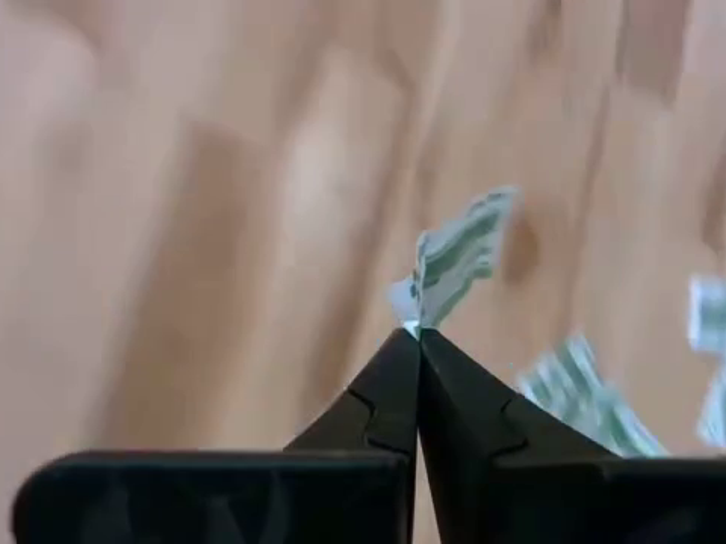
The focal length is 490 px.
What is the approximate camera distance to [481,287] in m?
0.218

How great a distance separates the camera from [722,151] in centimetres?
26.0

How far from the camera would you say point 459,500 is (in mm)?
71

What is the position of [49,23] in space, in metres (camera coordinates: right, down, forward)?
(-0.118, -0.093, 0.185)

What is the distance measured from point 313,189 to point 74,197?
8.9 centimetres

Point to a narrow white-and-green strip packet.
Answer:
(454, 259)

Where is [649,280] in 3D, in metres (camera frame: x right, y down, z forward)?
(0.143, 0.004, 0.241)

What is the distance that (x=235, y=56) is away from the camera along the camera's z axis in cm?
20.1

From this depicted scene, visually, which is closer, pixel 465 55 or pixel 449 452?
pixel 449 452

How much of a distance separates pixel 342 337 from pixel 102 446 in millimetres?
96

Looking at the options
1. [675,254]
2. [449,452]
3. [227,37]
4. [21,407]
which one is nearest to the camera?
[449,452]

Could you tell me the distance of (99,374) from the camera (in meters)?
0.178

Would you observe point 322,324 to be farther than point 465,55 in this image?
No

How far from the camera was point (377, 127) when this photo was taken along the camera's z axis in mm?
213

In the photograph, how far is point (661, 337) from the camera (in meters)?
0.240

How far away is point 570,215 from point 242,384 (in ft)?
0.552

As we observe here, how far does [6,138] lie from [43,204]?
27 mm

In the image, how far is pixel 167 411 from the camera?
183 millimetres
